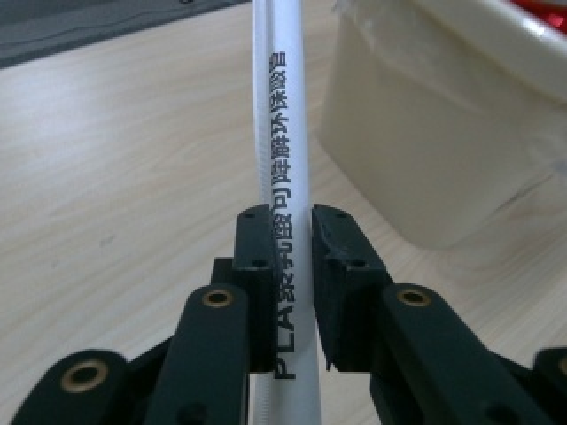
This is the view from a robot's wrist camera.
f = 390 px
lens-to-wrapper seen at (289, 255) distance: 10.3 centimeters
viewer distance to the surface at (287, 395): 9.0 centimeters
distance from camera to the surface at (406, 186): 24.7 centimeters
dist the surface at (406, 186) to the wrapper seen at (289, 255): 16.5 centimeters
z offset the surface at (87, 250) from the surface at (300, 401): 14.2 centimeters
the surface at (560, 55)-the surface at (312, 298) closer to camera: the surface at (312, 298)
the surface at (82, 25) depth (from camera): 145.3 centimeters
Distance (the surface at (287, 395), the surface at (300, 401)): 0.3 centimeters
